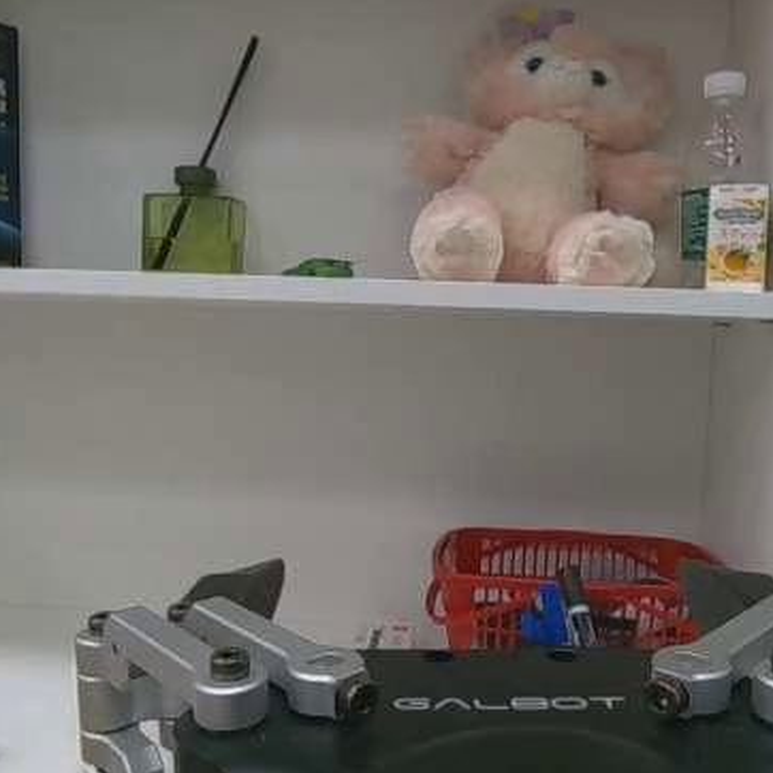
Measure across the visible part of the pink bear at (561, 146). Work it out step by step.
Actual size ≈ 21.3 cm
Endpoints: (410, 141), (645, 150)
Size in the image = sqrt((645 - 410)^2 + (150 - 141)^2) = 235 px
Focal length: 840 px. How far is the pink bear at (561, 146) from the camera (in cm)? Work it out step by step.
Depth = focal length * actual size / size in the image = 840 * 21.3 / 235 = 76.1 cm
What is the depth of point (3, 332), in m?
0.88
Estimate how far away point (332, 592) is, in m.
0.86
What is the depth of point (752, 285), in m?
0.61
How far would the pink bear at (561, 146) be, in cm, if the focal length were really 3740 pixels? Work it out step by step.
Depth = focal length * actual size / size in the image = 3740 * 21.3 / 235 = 339.0 cm
